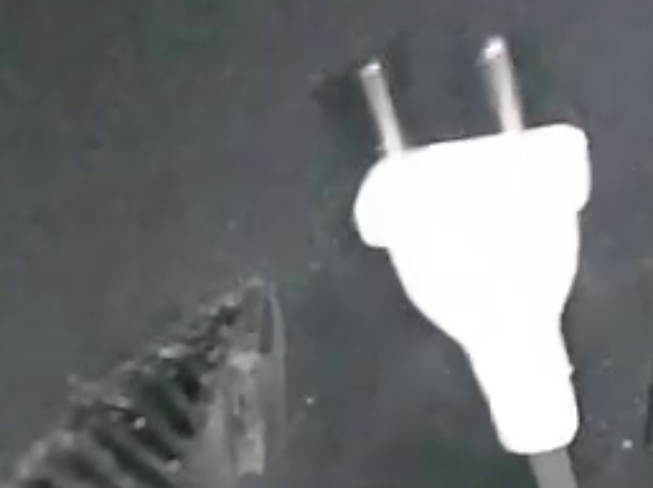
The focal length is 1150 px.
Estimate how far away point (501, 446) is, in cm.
14.3
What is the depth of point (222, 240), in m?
0.13
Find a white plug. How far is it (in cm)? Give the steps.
Location: (476, 217)
Edge pixels: (363, 239), (579, 249)
Size in the image = √((579 − 363)² + (249 − 239)²) = 216 px
Physical size ≈ 2.5 cm
Depth = focal length × physical size ÷ size in the image = 1150 × 2.5 ÷ 216 = 13.3 cm
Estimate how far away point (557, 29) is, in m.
0.12
